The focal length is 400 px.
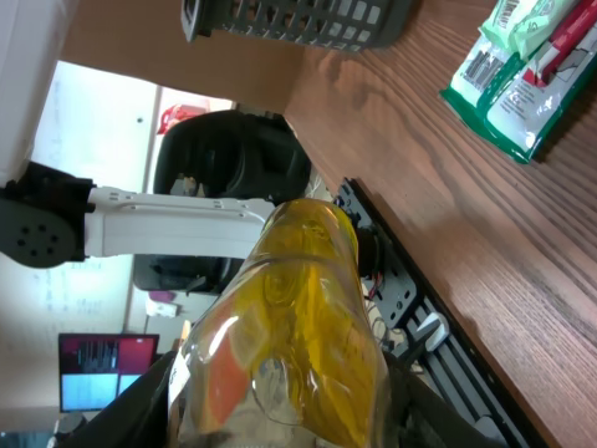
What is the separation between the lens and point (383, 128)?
1.887ft

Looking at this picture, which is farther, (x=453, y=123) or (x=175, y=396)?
(x=453, y=123)

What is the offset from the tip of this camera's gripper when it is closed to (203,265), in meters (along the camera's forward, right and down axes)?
(2.659, -0.653, 0.252)

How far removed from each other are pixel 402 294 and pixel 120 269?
3.171 metres

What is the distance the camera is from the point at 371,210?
0.562 meters

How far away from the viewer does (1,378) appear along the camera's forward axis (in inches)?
134.93

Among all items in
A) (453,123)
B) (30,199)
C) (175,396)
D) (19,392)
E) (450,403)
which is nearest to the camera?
(175,396)

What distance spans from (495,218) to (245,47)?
66.4cm

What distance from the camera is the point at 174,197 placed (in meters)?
0.415

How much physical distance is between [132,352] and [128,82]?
1645 millimetres

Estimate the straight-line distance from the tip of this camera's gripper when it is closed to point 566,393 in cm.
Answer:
31.6

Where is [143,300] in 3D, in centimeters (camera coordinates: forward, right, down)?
(344.8, -135.0, 66.6)

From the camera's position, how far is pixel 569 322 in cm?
31.7

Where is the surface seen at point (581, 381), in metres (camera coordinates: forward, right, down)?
(0.305, 0.209, 0.116)

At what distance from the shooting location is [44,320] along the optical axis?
3.252m

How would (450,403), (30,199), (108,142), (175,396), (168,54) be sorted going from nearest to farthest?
(175,396) → (30,199) → (450,403) → (168,54) → (108,142)

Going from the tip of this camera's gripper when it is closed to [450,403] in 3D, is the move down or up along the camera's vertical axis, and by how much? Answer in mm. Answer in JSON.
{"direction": "down", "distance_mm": 137}

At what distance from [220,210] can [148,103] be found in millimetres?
2380

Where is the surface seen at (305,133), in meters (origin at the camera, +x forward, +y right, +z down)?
(0.831, 0.013, -0.185)

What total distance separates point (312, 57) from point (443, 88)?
435 millimetres

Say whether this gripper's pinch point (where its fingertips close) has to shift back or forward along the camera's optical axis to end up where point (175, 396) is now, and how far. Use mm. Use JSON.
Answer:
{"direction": "back", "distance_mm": 23}

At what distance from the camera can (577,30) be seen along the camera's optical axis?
311mm

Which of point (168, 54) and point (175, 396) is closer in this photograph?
point (175, 396)

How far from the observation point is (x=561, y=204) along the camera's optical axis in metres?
0.332

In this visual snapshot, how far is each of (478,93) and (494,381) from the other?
272 millimetres

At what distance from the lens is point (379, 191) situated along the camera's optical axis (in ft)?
1.867

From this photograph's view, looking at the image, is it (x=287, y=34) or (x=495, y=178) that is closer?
(x=495, y=178)
